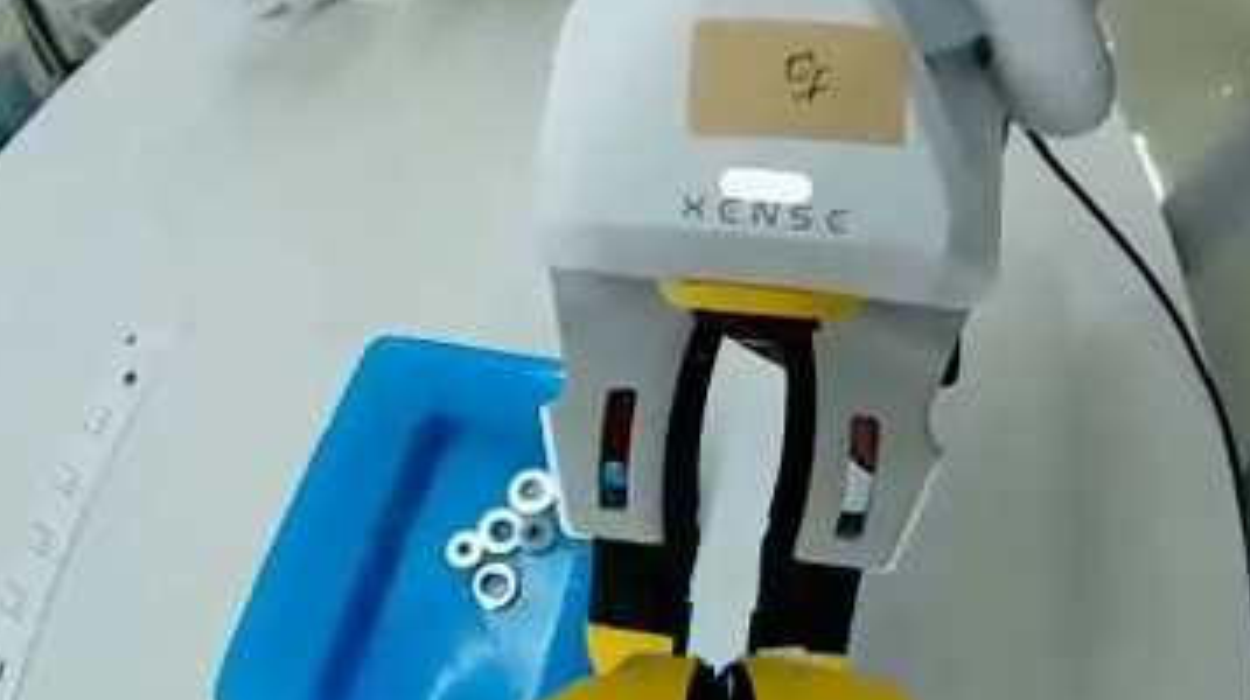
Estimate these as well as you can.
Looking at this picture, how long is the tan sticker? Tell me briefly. 2.5 centimetres or so.
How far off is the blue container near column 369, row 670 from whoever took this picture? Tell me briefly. 24.3 centimetres, roughly.
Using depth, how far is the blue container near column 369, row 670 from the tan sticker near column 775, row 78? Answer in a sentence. I get 26.9 centimetres.
